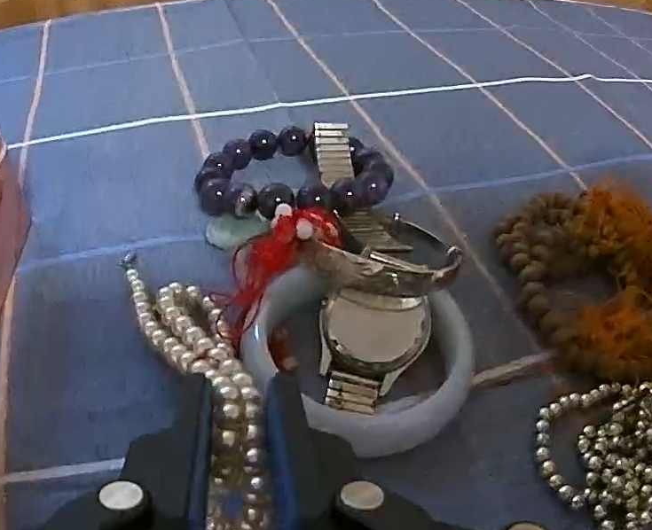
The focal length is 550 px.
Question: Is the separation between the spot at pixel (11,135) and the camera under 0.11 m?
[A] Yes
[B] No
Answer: [B] No

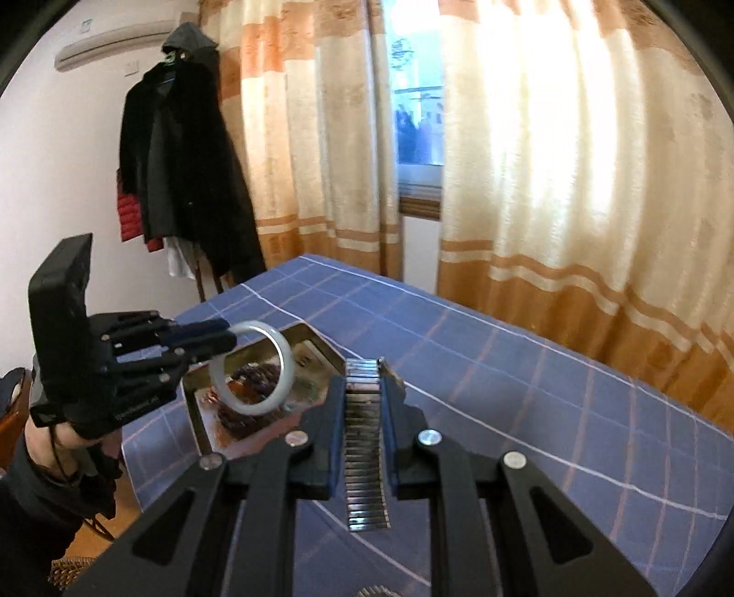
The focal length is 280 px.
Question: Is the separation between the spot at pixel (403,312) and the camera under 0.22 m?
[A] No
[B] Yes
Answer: [A] No

